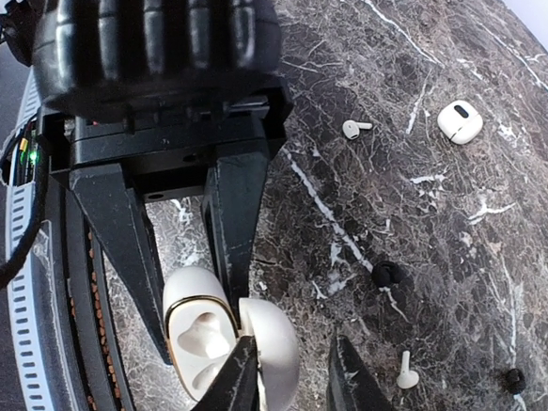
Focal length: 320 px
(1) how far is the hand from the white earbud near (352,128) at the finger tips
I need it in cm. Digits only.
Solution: 24.4
